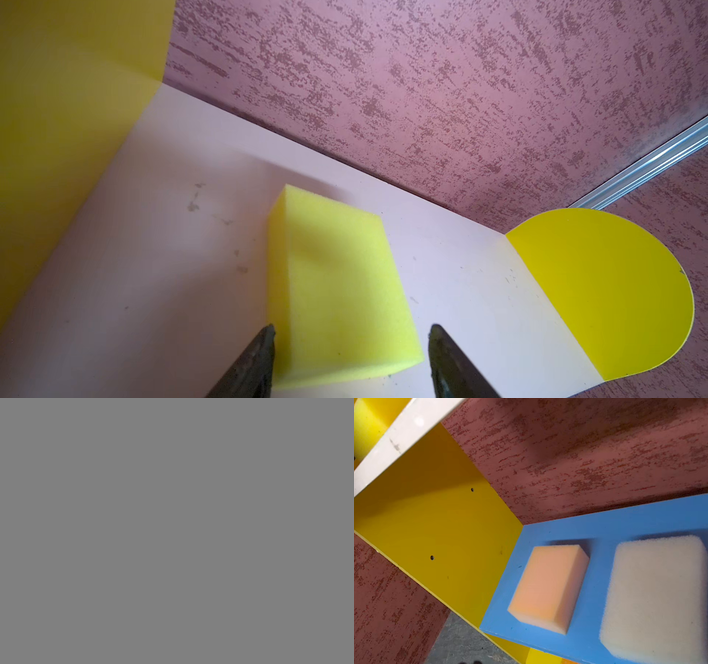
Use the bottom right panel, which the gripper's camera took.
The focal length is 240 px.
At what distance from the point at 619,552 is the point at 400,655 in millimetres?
624

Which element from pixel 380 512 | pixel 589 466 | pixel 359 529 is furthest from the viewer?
pixel 589 466

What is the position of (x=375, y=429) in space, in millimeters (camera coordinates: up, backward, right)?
(68, -154, -109)

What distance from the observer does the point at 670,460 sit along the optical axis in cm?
44.4

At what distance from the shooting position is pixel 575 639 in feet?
0.947

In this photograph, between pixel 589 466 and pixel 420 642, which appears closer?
pixel 589 466

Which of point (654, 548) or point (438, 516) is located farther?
point (438, 516)

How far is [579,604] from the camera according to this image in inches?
12.40

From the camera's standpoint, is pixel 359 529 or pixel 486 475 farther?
pixel 486 475

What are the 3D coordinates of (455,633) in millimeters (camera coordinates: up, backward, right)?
(-254, -609, -198)

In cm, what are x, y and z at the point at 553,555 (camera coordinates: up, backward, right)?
(-3.1, -34.4, 2.6)

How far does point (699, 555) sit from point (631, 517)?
0.364 ft

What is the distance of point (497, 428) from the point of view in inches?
19.27

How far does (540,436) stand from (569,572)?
0.265 m

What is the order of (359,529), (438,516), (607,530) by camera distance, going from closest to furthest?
1. (359,529)
2. (438,516)
3. (607,530)

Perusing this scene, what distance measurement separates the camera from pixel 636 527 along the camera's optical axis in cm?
34.6

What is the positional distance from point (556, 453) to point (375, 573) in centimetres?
52.4

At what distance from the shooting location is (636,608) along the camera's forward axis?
25.1 centimetres

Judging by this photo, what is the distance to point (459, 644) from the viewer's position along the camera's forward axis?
578 millimetres

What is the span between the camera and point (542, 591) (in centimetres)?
31.4

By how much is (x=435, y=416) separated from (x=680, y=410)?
0.384 m

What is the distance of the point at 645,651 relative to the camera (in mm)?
228

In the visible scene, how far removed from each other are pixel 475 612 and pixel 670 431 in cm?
37.2
